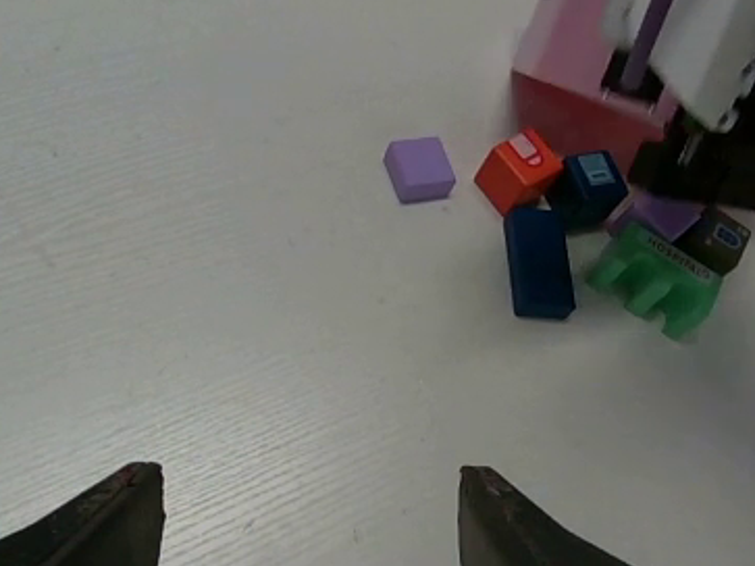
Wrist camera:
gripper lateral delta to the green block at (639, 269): right by 6.6 inches
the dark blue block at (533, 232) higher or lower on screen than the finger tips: higher
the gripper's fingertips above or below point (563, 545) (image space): above
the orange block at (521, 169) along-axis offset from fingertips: 11.1 inches
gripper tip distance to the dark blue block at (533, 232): 12.7 inches
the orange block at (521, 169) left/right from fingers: right by 4.0 inches
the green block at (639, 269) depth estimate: 17.2 inches
